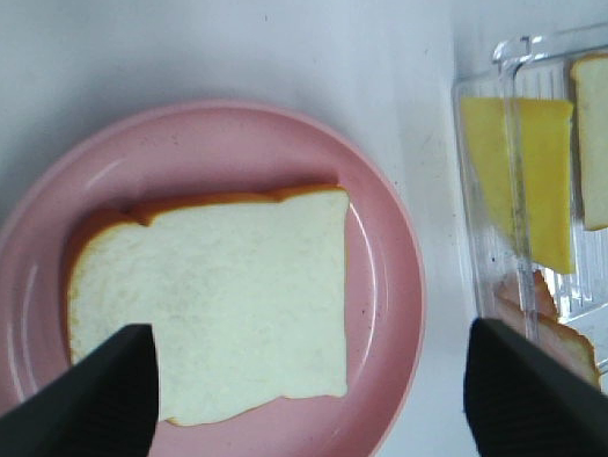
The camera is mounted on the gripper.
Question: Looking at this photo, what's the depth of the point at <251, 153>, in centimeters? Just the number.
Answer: 27.0

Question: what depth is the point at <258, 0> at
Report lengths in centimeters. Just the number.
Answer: 27.0

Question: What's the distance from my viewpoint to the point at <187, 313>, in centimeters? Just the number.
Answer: 25.4

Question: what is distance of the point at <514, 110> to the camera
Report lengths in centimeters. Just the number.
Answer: 28.5

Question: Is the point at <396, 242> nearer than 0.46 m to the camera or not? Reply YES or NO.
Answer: YES

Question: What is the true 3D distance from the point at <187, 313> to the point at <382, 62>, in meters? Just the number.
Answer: 0.166

